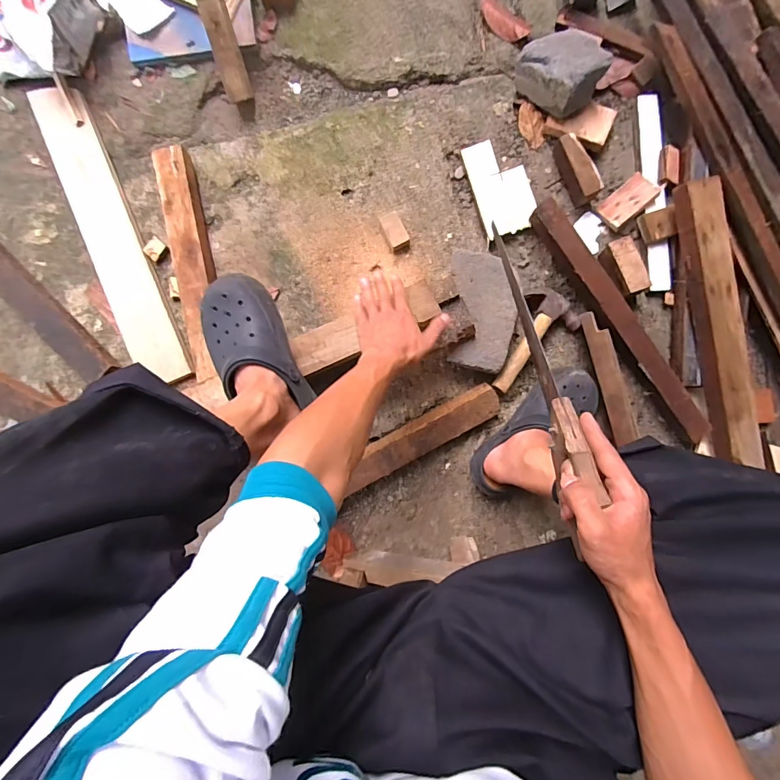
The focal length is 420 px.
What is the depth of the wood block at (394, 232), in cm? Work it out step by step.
Endpoints: (385, 214), (403, 250)
Actual size ≈ 7.6 cm
Size in pixels = √((403 - 385)² + (250 - 214)²) = 40 px
Depth = focal length × actual size / size in pixels = 420 × 7.6 / 40 = 79.8 cm
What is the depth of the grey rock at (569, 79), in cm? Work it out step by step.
Endpoints: (583, 31), (539, 109)
Actual size ≈ 16.0 cm
Size in pixels = √((583 - 539)² + (109 - 31)²) = 90 px
Depth = focal length × actual size / size in pixels = 420 × 16.0 / 90 = 74.7 cm
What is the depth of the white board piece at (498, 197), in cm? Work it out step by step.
Endpoints: (485, 140), (516, 233)
Actual size ≈ 18.6 cm
Size in pixels = √((516 - 485)² + (233 - 140)²) = 98 px
Depth = focal length × actual size / size in pixels = 420 × 18.6 / 98 = 79.7 cm
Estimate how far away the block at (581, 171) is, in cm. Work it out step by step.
Endpoints: (561, 135), (591, 201)
Actual size ≈ 13.0 cm
Size in pixels = √((591 - 561)² + (201 - 135)²) = 72 px
Depth = focal length × actual size / size in pixels = 420 × 13.0 / 72 = 75.8 cm
